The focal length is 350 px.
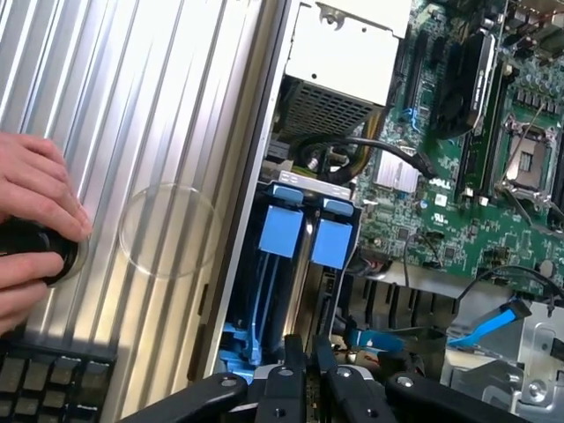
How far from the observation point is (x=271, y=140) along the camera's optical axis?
0.704 ft

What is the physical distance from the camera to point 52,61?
32.8 cm

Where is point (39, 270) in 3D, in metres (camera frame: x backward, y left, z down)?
(-0.250, 0.176, 0.040)

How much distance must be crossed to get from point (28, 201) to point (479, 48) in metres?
0.398

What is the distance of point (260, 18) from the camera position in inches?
14.53

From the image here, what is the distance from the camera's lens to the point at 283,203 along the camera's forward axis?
8.31 inches

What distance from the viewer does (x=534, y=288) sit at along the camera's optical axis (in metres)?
0.396

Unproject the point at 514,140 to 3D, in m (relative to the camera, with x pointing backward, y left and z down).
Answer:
(-0.392, -0.266, -0.086)

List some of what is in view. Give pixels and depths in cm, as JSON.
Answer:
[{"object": "disk", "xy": [167, 231], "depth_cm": 34.3}, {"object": "keyboard", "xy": [49, 378], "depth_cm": 28.9}]

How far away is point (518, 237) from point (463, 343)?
21.3 centimetres

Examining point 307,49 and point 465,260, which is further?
point 465,260

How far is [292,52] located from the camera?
0.194 m

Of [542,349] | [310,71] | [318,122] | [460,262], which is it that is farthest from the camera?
[460,262]

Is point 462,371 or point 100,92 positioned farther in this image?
point 100,92

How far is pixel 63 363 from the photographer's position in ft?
0.962

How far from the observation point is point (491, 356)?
297mm

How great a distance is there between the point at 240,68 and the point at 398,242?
0.815ft

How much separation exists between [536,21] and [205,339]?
47.7cm
